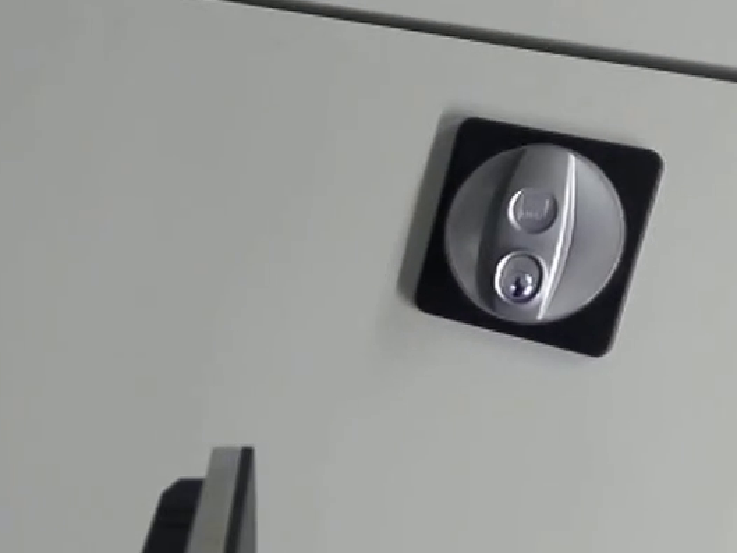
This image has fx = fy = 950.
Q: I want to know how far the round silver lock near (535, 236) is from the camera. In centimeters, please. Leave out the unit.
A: 39.8
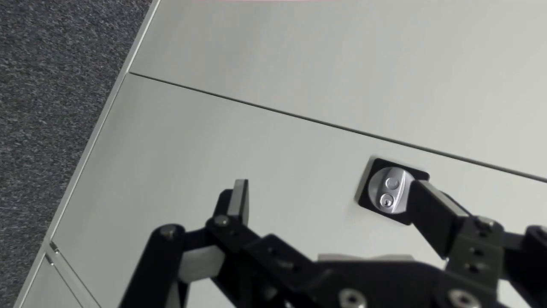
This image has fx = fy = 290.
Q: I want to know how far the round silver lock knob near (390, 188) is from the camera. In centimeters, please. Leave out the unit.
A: 45.8
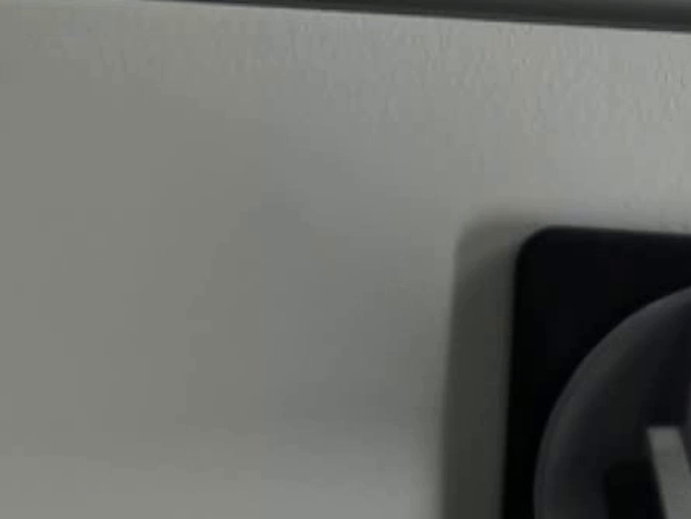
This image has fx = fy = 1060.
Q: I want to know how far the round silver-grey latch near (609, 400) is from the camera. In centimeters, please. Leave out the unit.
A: 16.7
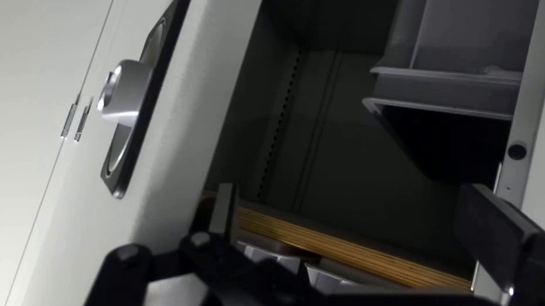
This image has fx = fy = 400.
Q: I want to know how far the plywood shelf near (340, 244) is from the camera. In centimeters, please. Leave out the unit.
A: 46.5
